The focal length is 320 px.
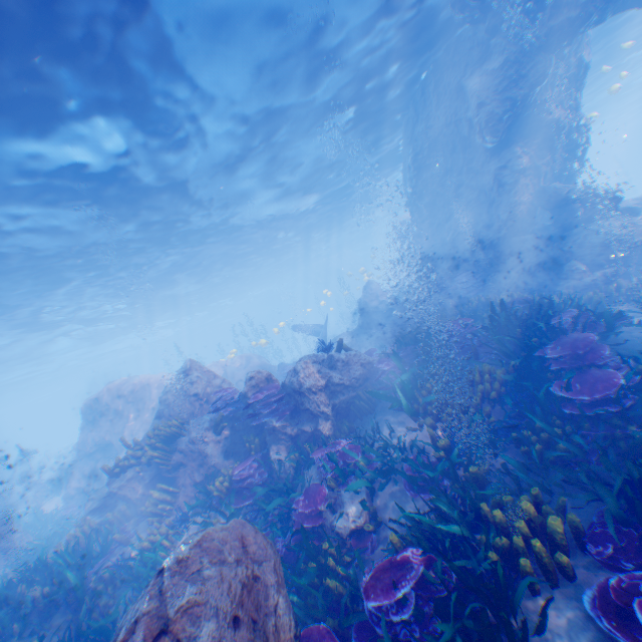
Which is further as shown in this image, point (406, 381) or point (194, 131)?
point (194, 131)

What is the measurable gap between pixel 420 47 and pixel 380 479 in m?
16.4

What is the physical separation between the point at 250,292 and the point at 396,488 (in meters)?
51.7

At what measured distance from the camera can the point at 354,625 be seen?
182 inches

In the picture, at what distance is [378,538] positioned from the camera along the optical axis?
245 inches

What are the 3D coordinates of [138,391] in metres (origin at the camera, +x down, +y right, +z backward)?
(4.20, -10.81, -19.06)

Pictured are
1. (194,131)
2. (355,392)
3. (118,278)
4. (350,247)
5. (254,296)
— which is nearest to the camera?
(355,392)

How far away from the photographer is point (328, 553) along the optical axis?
237 inches

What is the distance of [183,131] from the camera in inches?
479

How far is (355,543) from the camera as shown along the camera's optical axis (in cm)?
617

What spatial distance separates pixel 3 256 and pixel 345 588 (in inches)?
764

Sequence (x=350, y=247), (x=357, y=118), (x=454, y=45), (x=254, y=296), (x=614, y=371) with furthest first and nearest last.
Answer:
(x=254, y=296) → (x=350, y=247) → (x=357, y=118) → (x=454, y=45) → (x=614, y=371)

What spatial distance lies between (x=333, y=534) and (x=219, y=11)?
12.9 metres

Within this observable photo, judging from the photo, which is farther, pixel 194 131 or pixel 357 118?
pixel 357 118

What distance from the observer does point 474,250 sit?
17484 mm

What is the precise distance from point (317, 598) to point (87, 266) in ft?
70.2

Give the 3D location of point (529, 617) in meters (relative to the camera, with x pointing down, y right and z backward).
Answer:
(3.57, 2.50, -3.86)

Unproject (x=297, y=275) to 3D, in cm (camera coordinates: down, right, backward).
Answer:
(-858, -443, -6034)

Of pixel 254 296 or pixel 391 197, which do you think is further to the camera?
pixel 254 296

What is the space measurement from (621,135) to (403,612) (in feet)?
318

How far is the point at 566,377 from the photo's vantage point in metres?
6.52

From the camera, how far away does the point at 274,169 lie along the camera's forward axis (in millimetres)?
17875

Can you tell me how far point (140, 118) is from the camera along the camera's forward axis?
35.3 ft
